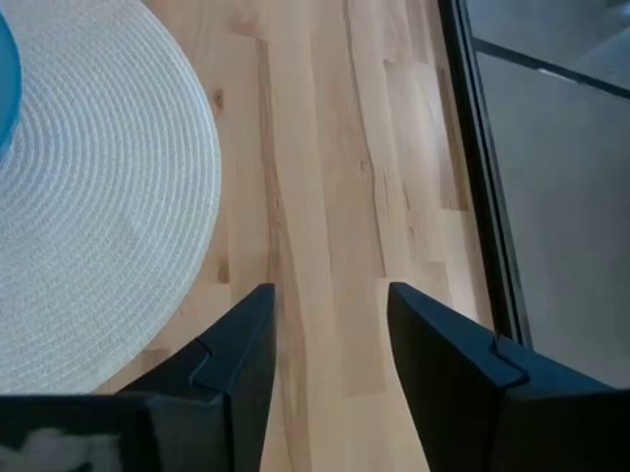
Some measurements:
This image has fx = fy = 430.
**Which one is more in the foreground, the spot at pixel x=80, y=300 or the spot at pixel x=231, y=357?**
I'd say the spot at pixel x=231, y=357.

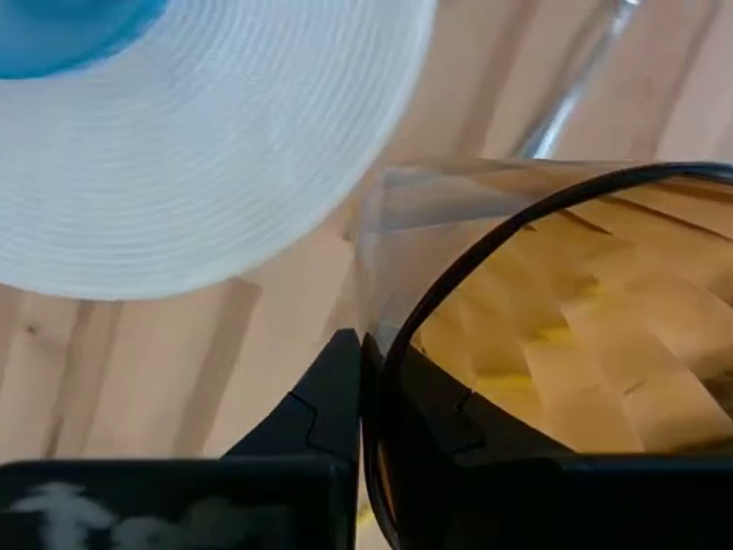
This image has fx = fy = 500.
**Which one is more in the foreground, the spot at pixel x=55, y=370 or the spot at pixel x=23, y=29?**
I'd say the spot at pixel x=23, y=29.

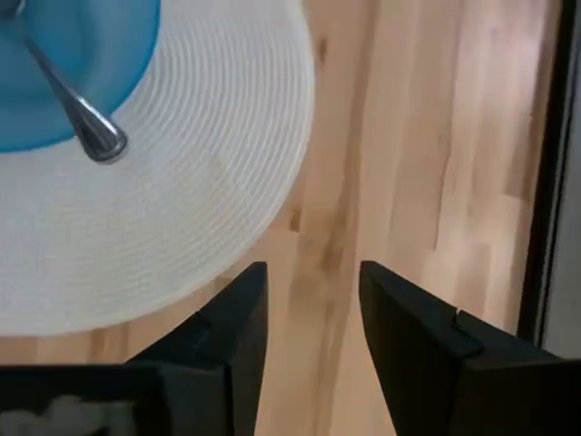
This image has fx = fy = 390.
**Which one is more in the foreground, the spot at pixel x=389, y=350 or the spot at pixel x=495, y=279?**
I'd say the spot at pixel x=389, y=350.

